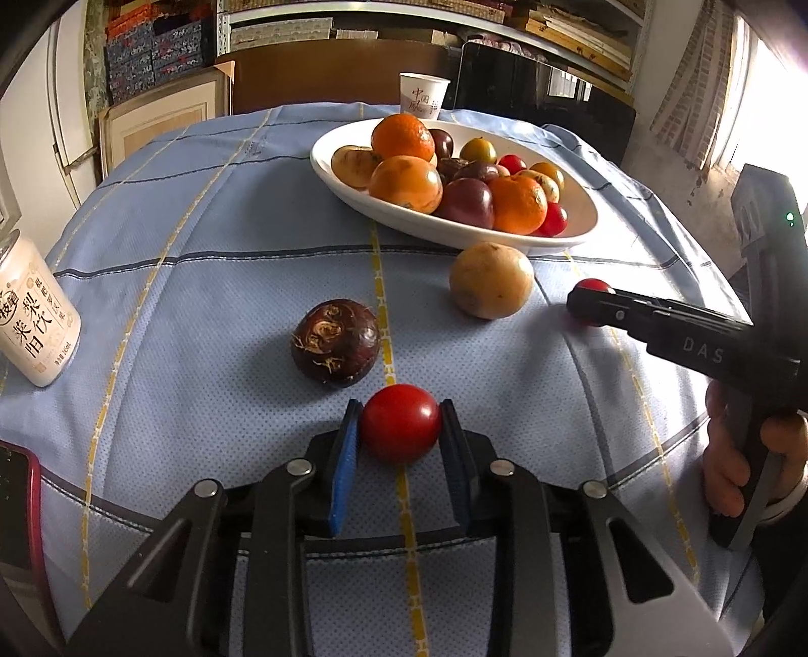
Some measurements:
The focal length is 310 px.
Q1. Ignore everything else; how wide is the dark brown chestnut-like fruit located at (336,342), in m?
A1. about 0.037 meters

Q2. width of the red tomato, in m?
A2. about 0.029 meters

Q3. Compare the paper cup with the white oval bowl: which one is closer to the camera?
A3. the white oval bowl

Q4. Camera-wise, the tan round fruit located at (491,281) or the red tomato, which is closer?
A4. the red tomato

